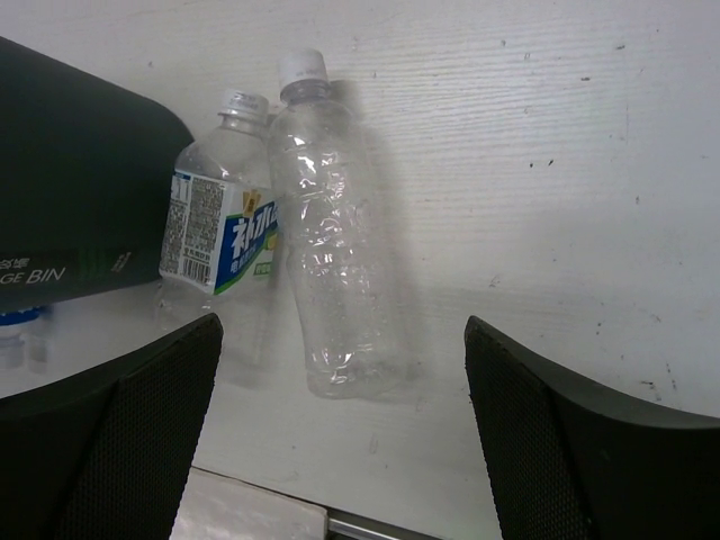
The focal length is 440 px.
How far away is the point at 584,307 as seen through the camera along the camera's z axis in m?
0.255

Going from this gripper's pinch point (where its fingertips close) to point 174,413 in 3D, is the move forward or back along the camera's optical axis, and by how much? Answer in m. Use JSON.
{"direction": "back", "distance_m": 0.037}

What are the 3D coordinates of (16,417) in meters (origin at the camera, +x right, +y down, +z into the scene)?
(-0.051, 0.021, 0.065)

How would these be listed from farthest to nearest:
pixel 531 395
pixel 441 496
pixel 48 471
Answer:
pixel 441 496
pixel 531 395
pixel 48 471

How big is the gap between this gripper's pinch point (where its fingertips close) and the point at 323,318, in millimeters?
115

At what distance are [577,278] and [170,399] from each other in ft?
0.749

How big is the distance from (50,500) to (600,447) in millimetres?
85

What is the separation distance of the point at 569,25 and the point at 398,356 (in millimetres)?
221

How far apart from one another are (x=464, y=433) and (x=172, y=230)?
9.18 inches

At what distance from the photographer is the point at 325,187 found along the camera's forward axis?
0.265 meters

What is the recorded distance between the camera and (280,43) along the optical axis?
0.313m

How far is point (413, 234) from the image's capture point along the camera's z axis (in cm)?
29.0

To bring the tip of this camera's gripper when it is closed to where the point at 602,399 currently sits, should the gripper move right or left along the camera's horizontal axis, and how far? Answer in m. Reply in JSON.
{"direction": "right", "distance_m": 0.050}

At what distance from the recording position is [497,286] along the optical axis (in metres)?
0.272

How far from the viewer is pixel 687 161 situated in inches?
9.05

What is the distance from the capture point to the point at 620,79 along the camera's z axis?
0.238m

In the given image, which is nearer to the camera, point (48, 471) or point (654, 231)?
point (48, 471)

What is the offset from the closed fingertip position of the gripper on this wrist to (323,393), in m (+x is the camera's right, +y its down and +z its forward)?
(-0.016, 0.053, 0.113)

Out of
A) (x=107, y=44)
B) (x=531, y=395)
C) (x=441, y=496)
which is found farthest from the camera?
(x=107, y=44)

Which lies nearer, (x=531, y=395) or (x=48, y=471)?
(x=48, y=471)

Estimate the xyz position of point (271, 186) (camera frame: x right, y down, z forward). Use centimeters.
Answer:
(-5.7, -5.9, 28.5)

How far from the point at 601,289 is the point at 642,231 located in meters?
0.038

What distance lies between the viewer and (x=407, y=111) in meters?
0.283

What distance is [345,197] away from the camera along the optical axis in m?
0.271

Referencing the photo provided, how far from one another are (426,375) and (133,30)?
364 mm

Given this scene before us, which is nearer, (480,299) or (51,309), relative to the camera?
(480,299)

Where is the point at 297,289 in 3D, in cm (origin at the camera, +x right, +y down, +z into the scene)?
(-3.8, 0.8, 26.9)
